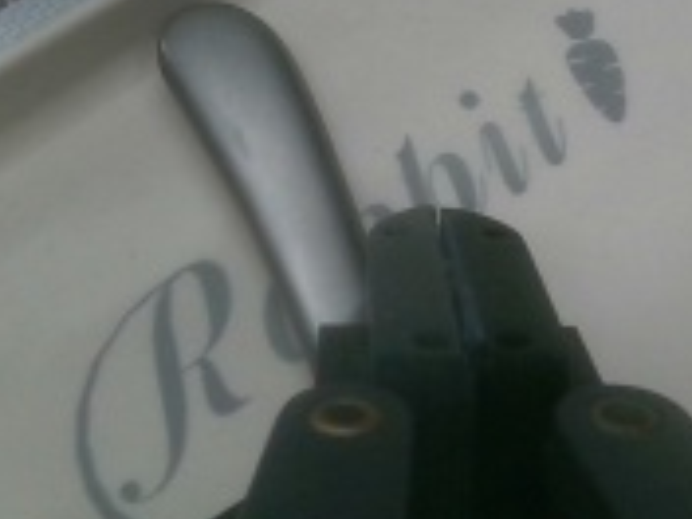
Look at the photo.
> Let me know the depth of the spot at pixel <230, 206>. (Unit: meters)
0.122 meters.
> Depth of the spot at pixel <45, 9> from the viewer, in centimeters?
13.3 centimeters.
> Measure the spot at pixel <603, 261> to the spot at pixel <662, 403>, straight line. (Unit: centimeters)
5.3 centimeters.
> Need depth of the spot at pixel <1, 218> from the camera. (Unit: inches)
4.7 inches.
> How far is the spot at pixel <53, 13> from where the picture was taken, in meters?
0.133 meters.
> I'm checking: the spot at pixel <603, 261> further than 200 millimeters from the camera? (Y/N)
N.
